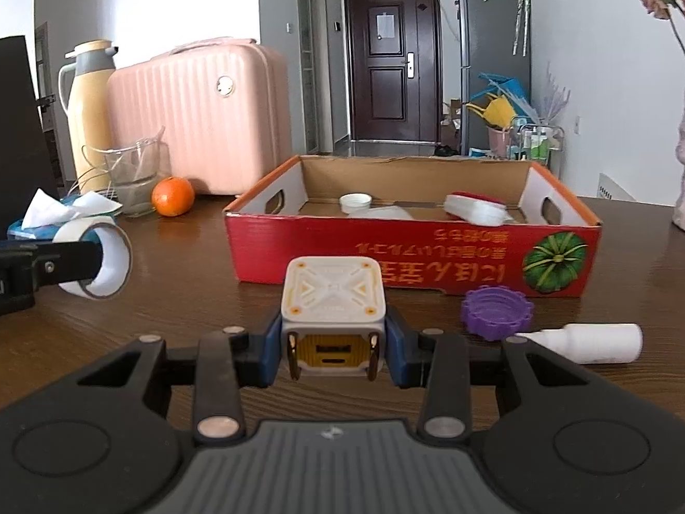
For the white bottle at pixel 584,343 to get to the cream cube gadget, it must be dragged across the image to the left.
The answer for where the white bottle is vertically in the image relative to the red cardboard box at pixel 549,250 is down.
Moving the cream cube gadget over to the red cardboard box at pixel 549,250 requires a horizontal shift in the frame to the right.
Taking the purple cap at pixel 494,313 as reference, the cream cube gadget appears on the left side in the photo.
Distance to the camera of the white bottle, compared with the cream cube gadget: farther.
